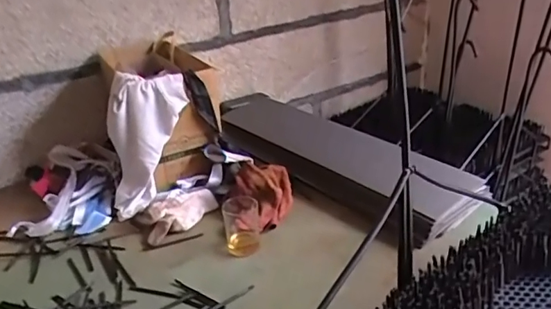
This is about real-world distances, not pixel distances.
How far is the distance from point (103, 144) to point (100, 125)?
0.046 m

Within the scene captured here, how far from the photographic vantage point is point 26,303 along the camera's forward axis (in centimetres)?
74.6

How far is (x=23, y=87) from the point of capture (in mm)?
1072

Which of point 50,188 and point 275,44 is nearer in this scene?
point 50,188

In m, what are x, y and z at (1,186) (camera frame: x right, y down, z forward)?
(-0.607, 0.070, 1.109)

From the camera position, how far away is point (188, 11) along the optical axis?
1232 millimetres

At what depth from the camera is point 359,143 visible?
995 mm

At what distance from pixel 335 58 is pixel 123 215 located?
907 mm

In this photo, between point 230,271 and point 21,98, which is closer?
point 230,271

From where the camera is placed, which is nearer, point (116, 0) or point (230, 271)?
point (230, 271)

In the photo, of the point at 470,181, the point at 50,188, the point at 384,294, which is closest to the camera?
the point at 384,294

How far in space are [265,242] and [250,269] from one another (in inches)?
2.62

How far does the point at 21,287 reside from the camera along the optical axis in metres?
0.781

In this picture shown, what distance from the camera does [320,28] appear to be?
1341mm

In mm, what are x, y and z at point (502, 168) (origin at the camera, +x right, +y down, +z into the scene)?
(608, 38, 1337)

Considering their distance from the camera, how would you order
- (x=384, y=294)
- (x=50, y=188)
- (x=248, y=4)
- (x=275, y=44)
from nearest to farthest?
(x=384, y=294), (x=50, y=188), (x=275, y=44), (x=248, y=4)

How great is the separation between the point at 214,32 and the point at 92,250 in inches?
26.89

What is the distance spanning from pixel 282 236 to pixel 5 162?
26.34 inches

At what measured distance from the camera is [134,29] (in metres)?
1.157

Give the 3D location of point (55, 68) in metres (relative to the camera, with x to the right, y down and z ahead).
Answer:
(-0.482, -0.188, 1.097)

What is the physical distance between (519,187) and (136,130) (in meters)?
1.053

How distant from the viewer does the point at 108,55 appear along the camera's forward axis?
3.747 ft

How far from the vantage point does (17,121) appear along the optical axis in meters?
1.081
